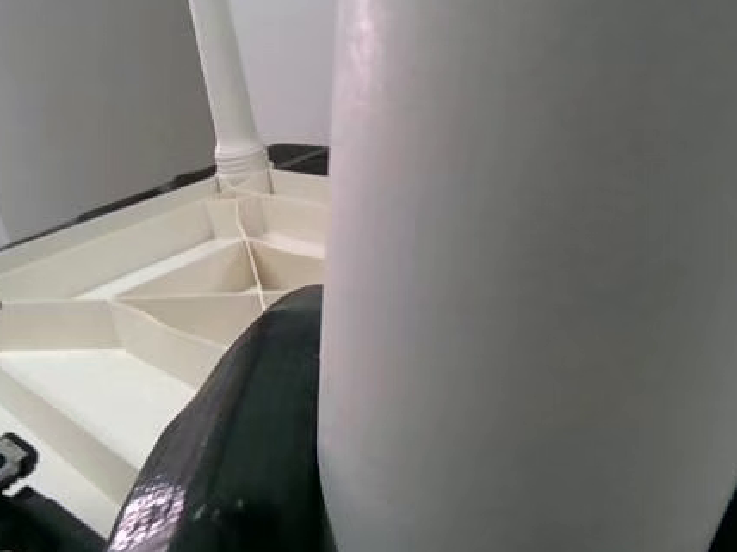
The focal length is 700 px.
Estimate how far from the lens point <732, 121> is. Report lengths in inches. Roughly 1.7 inches.
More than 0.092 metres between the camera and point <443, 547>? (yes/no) No.
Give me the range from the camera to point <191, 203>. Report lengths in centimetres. Roughly 47.1 centimetres.
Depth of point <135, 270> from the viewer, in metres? Roughly 0.452 metres.
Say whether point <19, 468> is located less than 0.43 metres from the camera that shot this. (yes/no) Yes.
